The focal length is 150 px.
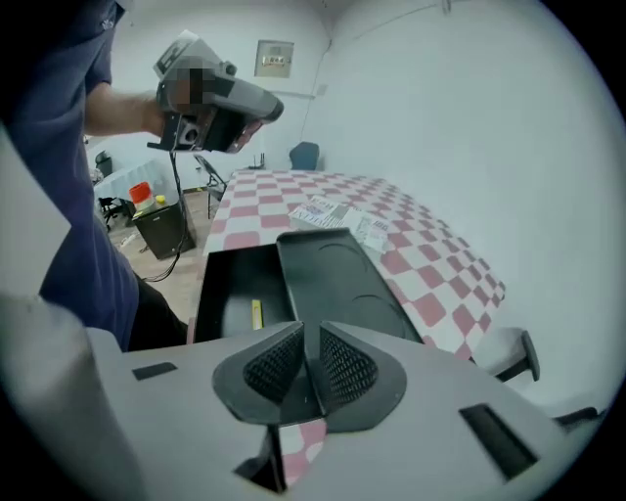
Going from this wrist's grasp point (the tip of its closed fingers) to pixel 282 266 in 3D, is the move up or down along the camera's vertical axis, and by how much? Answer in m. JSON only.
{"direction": "up", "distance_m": 0.028}

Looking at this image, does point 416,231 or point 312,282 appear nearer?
point 312,282

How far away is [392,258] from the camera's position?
35.3cm

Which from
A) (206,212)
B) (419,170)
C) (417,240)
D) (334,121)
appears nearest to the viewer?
(417,240)

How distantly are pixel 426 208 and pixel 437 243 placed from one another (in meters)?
0.374

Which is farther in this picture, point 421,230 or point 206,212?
point 206,212

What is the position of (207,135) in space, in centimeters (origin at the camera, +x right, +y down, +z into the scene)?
(-14.1, -15.3, 14.4)

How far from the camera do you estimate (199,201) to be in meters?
1.853

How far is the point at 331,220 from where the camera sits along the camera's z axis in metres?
0.372

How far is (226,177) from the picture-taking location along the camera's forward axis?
2020mm

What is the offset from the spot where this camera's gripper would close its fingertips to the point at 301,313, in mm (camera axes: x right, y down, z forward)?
(-6, 21, 54)

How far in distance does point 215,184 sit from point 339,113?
1527mm

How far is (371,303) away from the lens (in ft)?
0.585

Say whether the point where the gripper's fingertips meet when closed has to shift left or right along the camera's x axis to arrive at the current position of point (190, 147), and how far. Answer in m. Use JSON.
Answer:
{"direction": "left", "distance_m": 0.163}

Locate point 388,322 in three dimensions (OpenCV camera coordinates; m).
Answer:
(0.096, 0.092, 0.162)

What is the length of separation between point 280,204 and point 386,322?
435mm

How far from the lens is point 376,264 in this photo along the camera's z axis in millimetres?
329

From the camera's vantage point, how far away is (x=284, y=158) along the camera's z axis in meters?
2.087

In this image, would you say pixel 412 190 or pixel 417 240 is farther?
pixel 412 190

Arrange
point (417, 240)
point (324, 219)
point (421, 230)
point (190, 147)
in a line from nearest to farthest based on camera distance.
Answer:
point (190, 147), point (324, 219), point (417, 240), point (421, 230)

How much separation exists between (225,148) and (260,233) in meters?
0.218

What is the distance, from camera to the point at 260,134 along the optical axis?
175.5cm

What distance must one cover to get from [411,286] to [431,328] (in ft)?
0.334

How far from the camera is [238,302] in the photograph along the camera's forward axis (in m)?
0.225

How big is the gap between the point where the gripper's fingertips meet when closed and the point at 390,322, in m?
0.126

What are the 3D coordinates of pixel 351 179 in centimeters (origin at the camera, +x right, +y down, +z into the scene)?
(23.1, -41.3, 81.2)

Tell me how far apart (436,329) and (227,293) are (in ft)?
1.331
